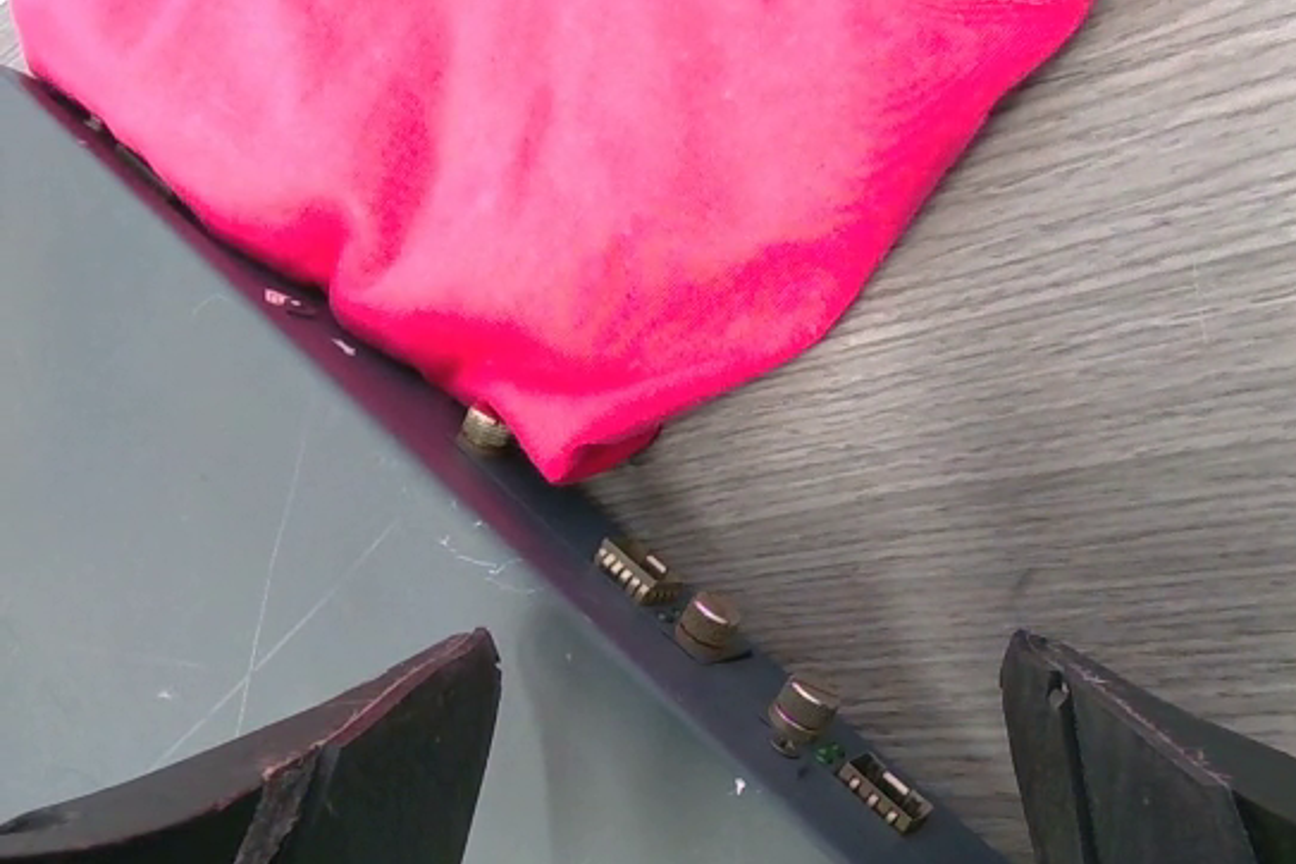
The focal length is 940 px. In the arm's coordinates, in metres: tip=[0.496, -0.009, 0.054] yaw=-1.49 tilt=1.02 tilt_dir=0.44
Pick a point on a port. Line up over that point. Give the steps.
Port: at (872, 781)
Going straight down, the gripper lands at: (842, 650)
Offset right in the image ≈ 0.011 m
Offset up in the image ≈ -0.021 m
Image right, in the arm's axes = (cos(yaw), sin(yaw)) = (cos(-1.49), sin(-1.49)) = (0.081, -0.997)
Image up, in the arm's axes = (-sin(yaw), cos(yaw)) = (0.997, 0.081)
Move = offset right * image right + offset up * image up = 0.011 * (0.081, -0.997) + (-0.021) * (0.997, 0.081) = (-0.020, -0.013) m
Target = tip + move = (0.496, -0.009) + (-0.020, -0.013) = (0.476, -0.022) m
Length of the move = sqrt((-0.020)^2 + (-0.013)^2) = 0.024 m
Lined up before moving (within 0.02 m)? 0.024 >= 0.02, so no
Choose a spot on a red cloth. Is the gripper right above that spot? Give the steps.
Red cloth: at (597, 196)
Going straight down, the gripper lands at: (842, 650)
Offset right in the image ≈ -0.043 m
Offset up in the image ≈ 0.090 m
Image right, in the arm's axes = (cos(yaw), sin(yaw)) = (cos(-1.49), sin(-1.49)) = (0.081, -0.997)
Image up, in the arm's axes = (-sin(yaw), cos(yaw)) = (0.997, 0.081)
Move = offset right * image right + offset up * image up = -0.043 * (0.081, -0.997) + 0.090 * (0.997, 0.081) = (0.086, 0.050) m
Target = tip + move = (0.496, -0.009) + (0.086, 0.050) = (0.582, 0.041) m
Length of the move = sqrt(0.086^2 + 0.050^2) = 0.099 m
Lined up (within 0.02 m)? 0.099 >= 0.02, so no
